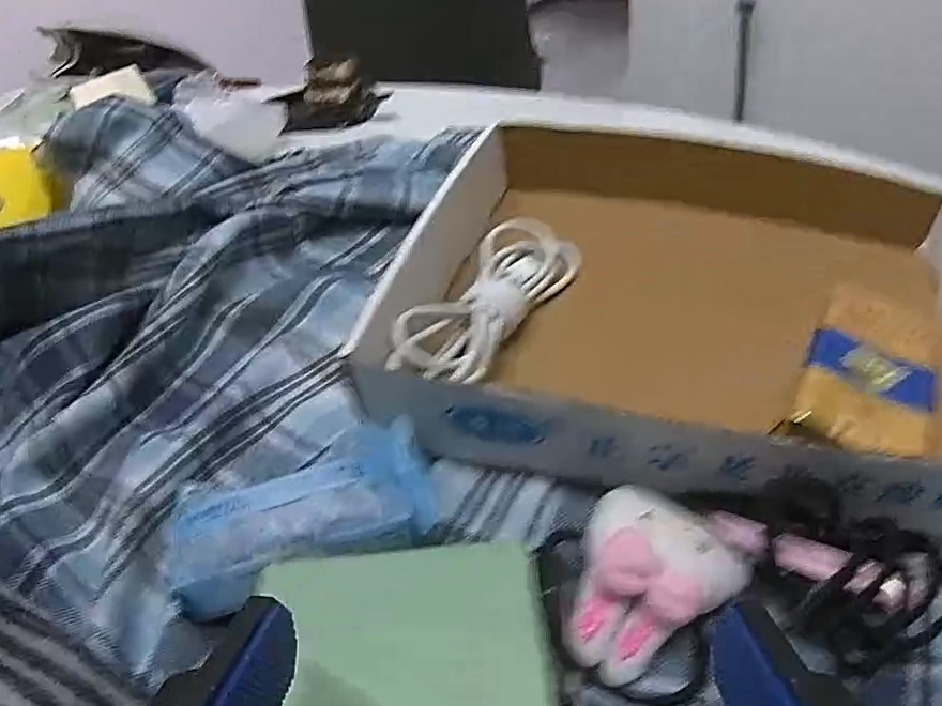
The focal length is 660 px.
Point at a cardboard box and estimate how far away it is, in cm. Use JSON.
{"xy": [715, 275], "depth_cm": 27.8}
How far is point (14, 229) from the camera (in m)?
0.211
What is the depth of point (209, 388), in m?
0.255
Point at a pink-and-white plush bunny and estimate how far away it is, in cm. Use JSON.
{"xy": [640, 574], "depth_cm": 16.0}
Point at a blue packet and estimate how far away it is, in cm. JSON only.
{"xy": [298, 510], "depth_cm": 17.6}
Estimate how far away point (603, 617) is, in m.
0.164
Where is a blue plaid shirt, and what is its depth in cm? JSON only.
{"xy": [73, 382], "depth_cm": 23.9}
